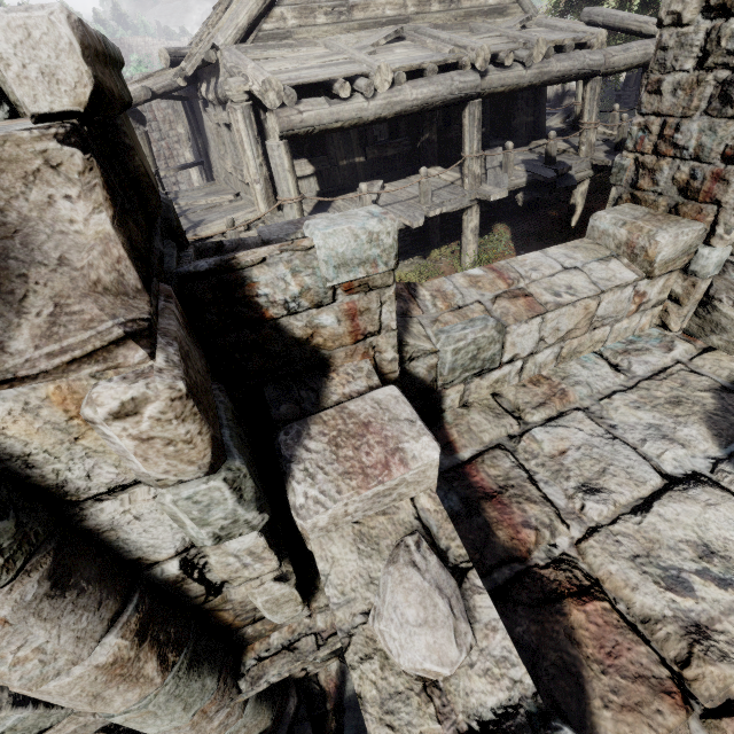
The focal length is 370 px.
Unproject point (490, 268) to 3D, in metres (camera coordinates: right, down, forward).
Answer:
(1.25, -0.99, 3.71)

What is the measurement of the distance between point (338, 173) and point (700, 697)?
10404 mm

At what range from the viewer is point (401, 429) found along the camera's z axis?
1.94 meters

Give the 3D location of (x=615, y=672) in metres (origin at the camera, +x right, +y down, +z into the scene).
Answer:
(1.40, 1.72, 2.07)

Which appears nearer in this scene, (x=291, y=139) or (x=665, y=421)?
(x=665, y=421)

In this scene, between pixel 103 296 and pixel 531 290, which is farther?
pixel 531 290

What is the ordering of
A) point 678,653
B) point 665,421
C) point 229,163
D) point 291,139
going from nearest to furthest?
point 678,653
point 665,421
point 291,139
point 229,163

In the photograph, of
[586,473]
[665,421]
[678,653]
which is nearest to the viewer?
[678,653]

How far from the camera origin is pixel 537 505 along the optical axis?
2.83 m

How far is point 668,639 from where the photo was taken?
2.15 metres

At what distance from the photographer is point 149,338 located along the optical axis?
43.3 inches

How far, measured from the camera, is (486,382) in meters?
3.63

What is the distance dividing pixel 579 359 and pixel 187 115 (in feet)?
57.4

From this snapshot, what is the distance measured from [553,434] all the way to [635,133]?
3262 millimetres

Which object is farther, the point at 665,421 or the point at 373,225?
the point at 665,421

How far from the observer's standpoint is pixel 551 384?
12.4 feet

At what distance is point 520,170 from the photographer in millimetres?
9977

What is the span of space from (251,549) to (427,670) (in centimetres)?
91

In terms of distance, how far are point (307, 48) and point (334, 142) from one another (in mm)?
1827

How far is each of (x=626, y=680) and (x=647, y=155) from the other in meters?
4.52

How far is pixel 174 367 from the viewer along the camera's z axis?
1.08 metres

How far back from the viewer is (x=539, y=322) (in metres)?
3.42

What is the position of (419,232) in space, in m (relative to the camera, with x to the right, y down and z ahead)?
(1.62, -4.19, 11.41)
